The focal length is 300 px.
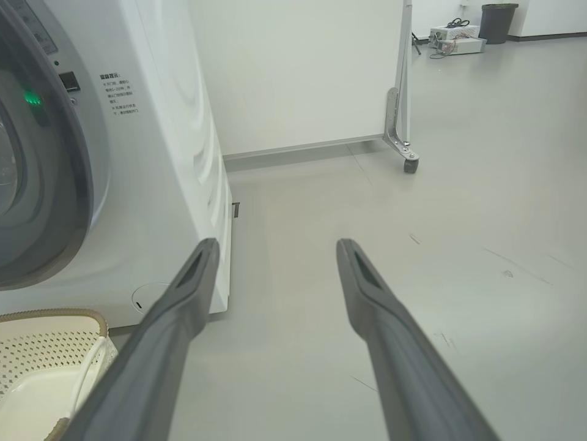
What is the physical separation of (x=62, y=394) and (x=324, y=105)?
3.313 feet

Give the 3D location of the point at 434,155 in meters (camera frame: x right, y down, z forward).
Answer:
(0.493, -0.228, 1.121)

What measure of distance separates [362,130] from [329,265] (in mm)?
588

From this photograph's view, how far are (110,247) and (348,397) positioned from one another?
17.17 inches

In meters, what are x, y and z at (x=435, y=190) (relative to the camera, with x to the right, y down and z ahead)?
(0.412, -0.085, 0.922)

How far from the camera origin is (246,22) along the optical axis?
2.789ft

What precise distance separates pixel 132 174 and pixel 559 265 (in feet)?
2.683

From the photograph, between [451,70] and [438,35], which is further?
[438,35]

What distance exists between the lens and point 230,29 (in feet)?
2.795

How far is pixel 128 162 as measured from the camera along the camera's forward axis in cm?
36.9

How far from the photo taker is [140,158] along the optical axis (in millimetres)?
369

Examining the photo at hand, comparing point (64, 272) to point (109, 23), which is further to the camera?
point (64, 272)

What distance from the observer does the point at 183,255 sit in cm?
46.9

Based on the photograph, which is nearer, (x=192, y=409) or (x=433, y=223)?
(x=192, y=409)

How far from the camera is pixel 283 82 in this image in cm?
95.5

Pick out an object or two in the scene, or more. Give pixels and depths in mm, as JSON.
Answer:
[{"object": "dark bin", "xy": [498, 21], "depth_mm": 2866}, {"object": "white washing machine", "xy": [162, 154], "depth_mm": 372}]

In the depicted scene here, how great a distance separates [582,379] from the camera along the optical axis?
0.452 metres

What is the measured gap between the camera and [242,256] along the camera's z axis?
0.751 metres
